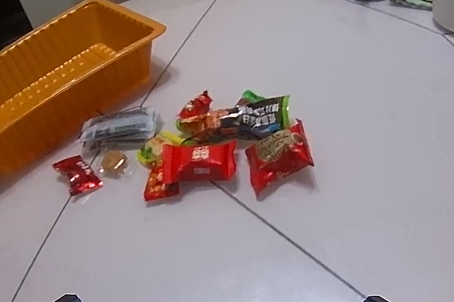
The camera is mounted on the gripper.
Operator: Can you estimate how wide the red candy located at (274, 158) actually is? A rough figure will do. Use a full sentence.
Robot: To fit around the red candy located at (274, 158), the fingers should spread 37mm.
Operator: Compute the real length of the red candy located at (274, 158). A rough figure will do. Use a full sentence.
Robot: Along its longest axis, the red candy located at (274, 158) measures 57mm.
